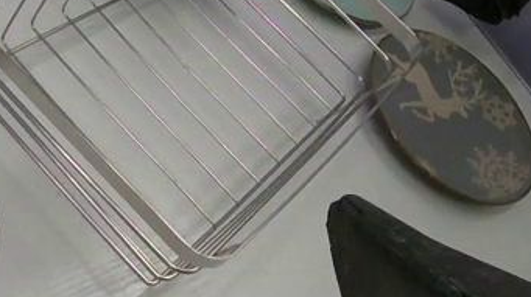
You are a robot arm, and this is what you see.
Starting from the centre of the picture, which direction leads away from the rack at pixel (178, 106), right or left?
right
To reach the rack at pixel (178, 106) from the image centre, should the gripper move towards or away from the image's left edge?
towards
